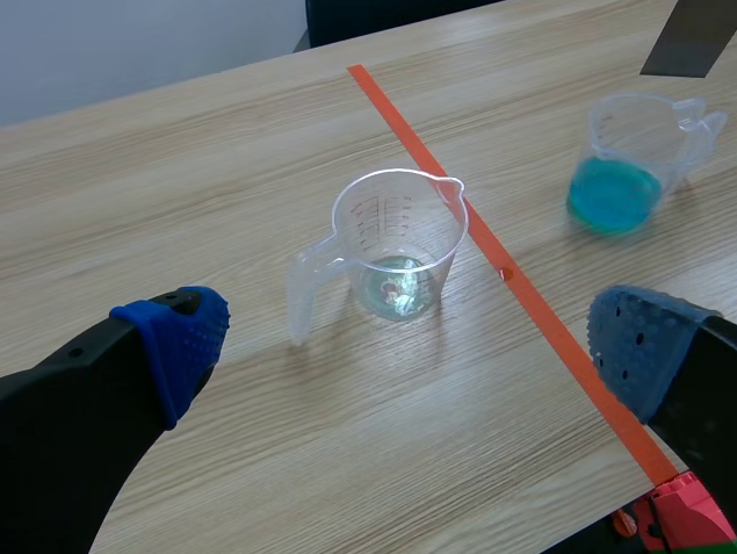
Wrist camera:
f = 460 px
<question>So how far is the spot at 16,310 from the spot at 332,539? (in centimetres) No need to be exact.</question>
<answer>32 centimetres</answer>
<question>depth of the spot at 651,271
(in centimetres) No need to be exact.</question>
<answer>39 centimetres</answer>
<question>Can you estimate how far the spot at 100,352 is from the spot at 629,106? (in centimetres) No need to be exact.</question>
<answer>45 centimetres</answer>
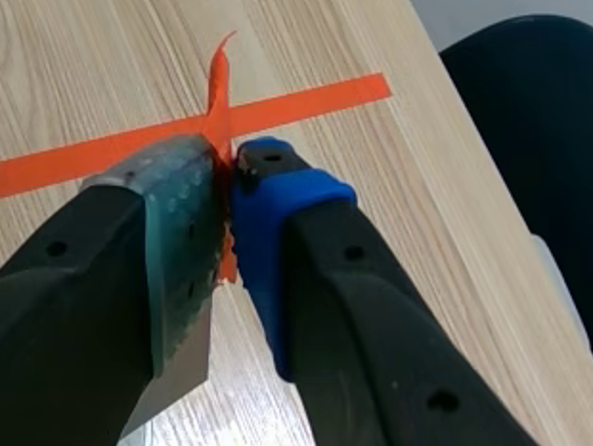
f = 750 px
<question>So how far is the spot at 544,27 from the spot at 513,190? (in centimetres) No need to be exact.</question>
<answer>13 centimetres</answer>
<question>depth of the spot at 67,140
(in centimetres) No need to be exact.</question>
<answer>42 centimetres</answer>
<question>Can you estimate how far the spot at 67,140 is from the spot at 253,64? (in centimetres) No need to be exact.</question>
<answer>14 centimetres</answer>
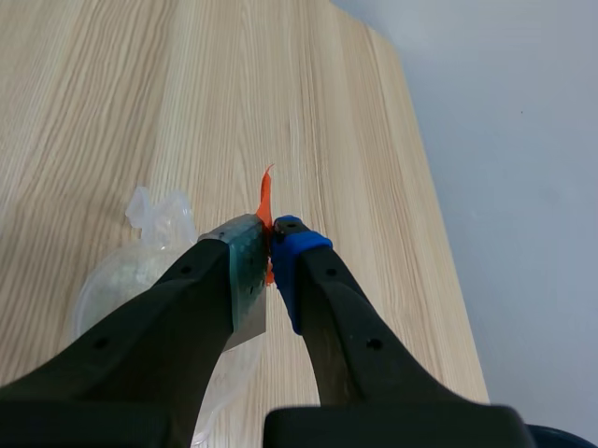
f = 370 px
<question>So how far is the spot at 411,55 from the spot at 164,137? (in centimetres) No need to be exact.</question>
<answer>53 centimetres</answer>
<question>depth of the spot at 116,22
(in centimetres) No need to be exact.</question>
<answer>35 centimetres</answer>
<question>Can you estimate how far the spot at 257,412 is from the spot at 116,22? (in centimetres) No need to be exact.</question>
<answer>37 centimetres</answer>
